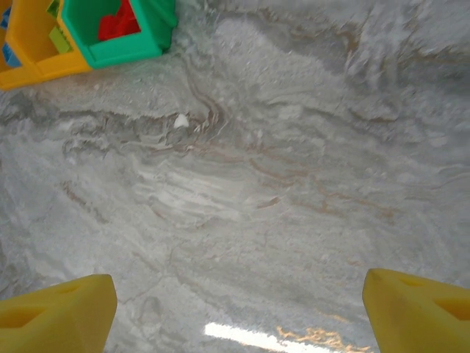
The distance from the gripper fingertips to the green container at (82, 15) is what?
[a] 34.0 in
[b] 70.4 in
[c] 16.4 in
[c] 16.4 in
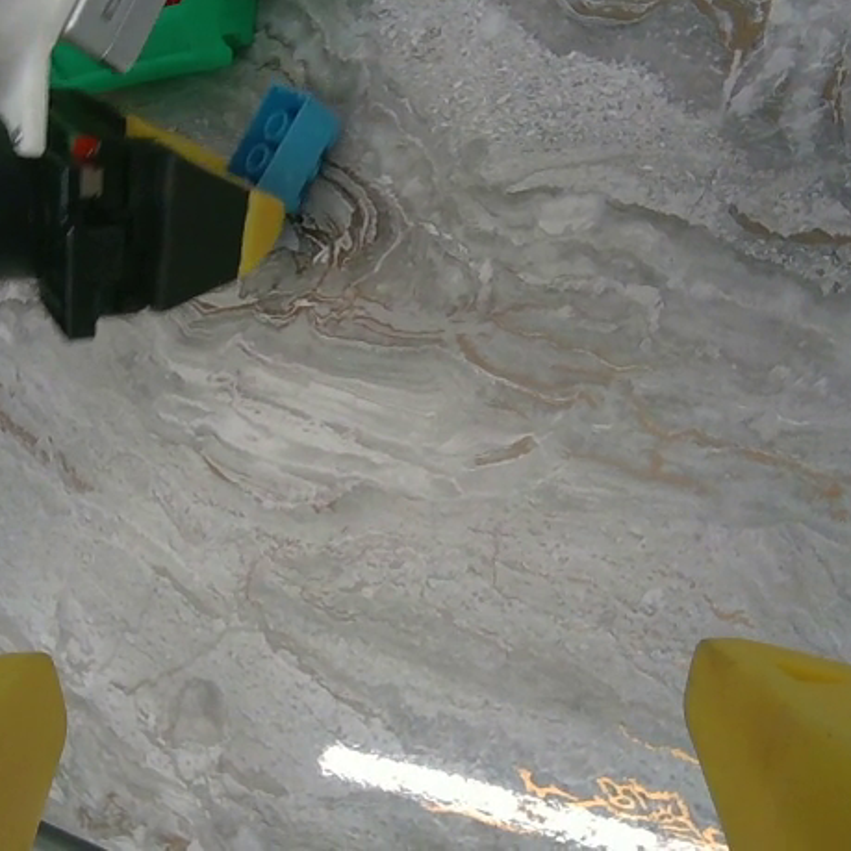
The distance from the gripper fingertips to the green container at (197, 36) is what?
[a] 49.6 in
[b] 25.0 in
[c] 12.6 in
[c] 12.6 in
